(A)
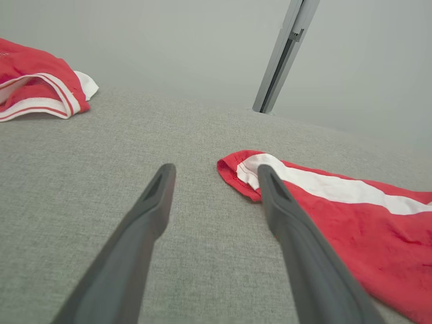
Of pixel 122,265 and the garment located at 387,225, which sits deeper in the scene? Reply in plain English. The garment located at 387,225 is farther.
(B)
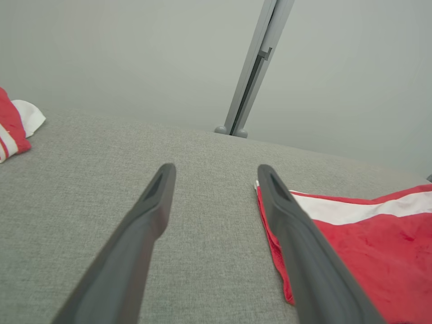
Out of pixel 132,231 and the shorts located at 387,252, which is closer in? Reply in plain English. Pixel 132,231, I think.
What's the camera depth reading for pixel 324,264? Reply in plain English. The depth is 0.060m.
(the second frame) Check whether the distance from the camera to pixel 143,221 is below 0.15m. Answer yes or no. Yes
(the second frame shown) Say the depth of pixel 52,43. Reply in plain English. Roughly 0.517m.
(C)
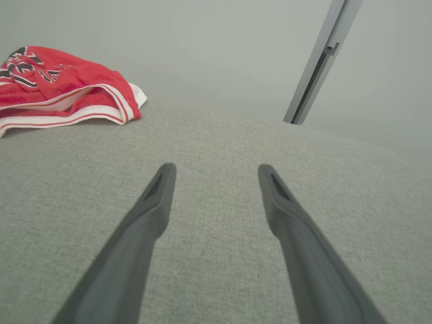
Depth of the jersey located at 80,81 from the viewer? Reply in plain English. The depth is 0.313m.
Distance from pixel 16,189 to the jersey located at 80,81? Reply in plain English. It comes to 0.185m.
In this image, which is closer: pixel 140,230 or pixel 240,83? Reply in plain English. Should be pixel 140,230.
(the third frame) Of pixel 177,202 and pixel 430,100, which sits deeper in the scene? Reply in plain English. It would be pixel 430,100.
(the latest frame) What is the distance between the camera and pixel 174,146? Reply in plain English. It's roughly 0.277m from the lens.
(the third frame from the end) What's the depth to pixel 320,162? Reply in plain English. Its depth is about 0.309m.
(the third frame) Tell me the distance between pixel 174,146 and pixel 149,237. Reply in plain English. Around 0.210m, point to point.
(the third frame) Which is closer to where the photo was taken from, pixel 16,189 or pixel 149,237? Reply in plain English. Pixel 149,237.
